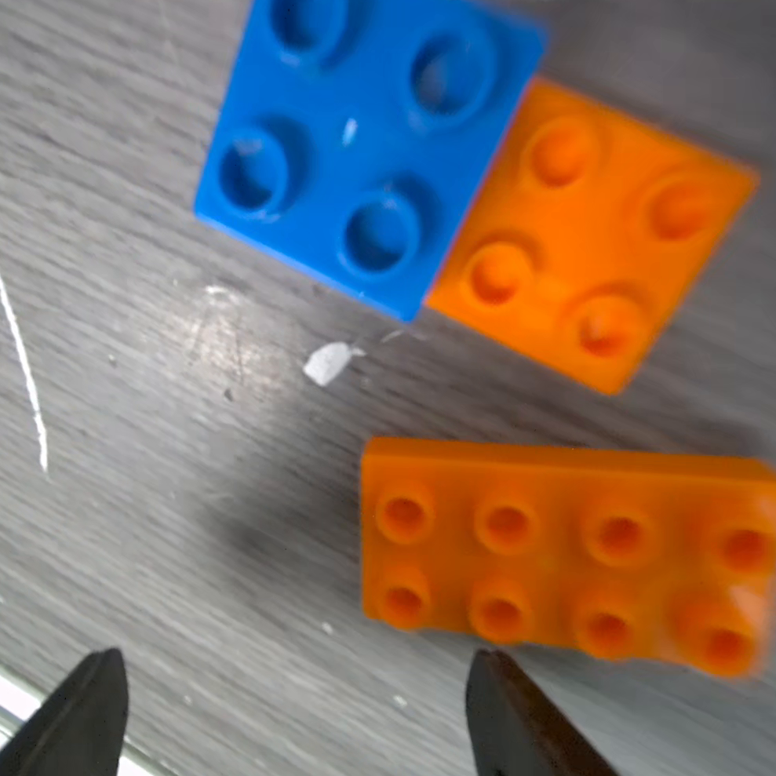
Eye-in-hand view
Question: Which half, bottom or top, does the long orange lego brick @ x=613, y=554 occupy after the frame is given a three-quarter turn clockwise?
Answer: Top.

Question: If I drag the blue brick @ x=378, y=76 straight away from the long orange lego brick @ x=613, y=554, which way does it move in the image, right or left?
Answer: Left.

